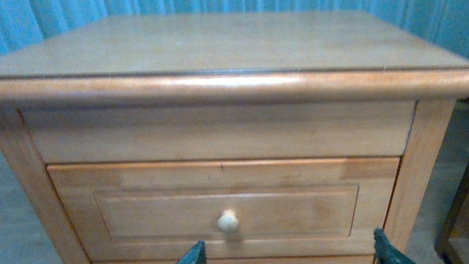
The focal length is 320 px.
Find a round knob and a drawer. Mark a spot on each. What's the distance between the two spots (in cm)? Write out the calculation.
Round knob: pixel (228, 223), depth ≈ 36.3 cm
Drawer: pixel (300, 207), depth ≈ 36.9 cm
Difference in the image plane ≈ 8.4 cm
Depth difference = 36.9 - 36.3 = 0.6 cm
Straight-line distance = √(difference in the image plane² + depth difference²) = √(8.4² + 0.6²) = 8.4 cm
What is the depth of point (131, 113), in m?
0.29
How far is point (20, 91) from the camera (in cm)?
26.9
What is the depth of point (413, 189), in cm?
36.1
